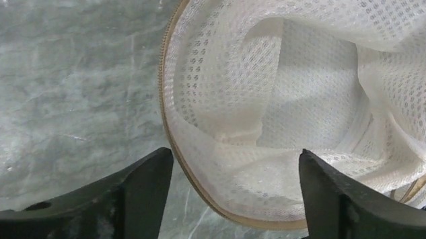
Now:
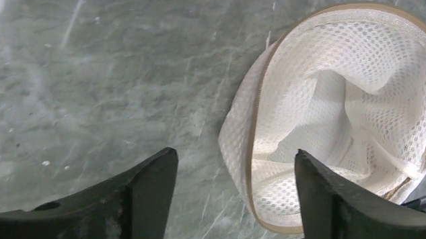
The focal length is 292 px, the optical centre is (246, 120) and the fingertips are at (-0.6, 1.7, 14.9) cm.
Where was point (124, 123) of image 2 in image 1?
[66, 117]
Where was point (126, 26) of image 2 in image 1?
[44, 6]
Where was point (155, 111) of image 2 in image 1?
[101, 100]
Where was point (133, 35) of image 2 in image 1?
[55, 15]
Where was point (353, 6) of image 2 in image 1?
out of view
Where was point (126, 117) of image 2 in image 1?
[68, 109]
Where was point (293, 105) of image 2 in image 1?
[252, 74]
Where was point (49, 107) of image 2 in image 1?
out of view
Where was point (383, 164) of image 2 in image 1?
[402, 148]
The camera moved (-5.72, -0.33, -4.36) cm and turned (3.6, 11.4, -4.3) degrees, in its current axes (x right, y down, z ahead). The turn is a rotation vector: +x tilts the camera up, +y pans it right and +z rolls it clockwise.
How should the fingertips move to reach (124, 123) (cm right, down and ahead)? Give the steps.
In image 1: (66, 117)
Lens distortion: small
With the camera's turn undone = (66, 117) rotated by (-3.6, -11.4, 4.3) degrees = (-27, 118)
Parallax in x = -27 − 124 = -151 px
Pixels from centre = -27 − 246 = -273 px
Depth = (focal length × move right − pixels from centre × move ahead) / parallax = (292 × (-5.72) − (-273) × (-4.36)) / (-151) = (-1670.24 − 1190.28) / (-151) = -2860.52 / (-151) = 18.9 cm
Right of the camera = (x − centre x) × depth / focal length = (124 − 246) × 18.9 / 292 = -7.9 cm
Down from the camera = (y − centre y) × depth / focal length = (123 − 120) × 18.9 / 292 = 0.2 cm
From the fingertips = (right, down, depth) − fingertips = (-7.9, 0.2, 18.9) − (-0.6, 1.7, 14.9) = (-7.3, -1.5, 4.0) cm
Is that point where the fingertips would close? no
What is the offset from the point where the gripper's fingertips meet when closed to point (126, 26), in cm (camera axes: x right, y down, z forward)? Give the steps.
In image 1: (44, 6)
Lens distortion: small
With the camera's turn undone = (44, 6) rotated by (-3.6, -11.4, 4.3) degrees = (-39, -11)
Parallax in x = -39 − 126 = -165 px
Pixels from centre = -39 − 246 = -285 px
Depth = (focal length × move right − pixels from centre × move ahead) / parallax = (292 × (-5.72) − (-285) × (-4.36)) / (-165) = (-1670.24 − 1242.6) / (-165) = -2912.84 / (-165) = 17.7 cm
Right of the camera = (x − centre x) × depth / focal length = (126 − 246) × 17.7 / 292 = -7.3 cm
Down from the camera = (y − centre y) × depth / focal length = (26 − 120) × 17.7 / 292 = -5.7 cm
From the fingertips = (right, down, depth) − fingertips = (-7.3, -5.7, 17.7) − (-0.6, 1.7, 14.9) = (-6.7, -7.4, 2.8) cm
Is that point where the fingertips would close? no
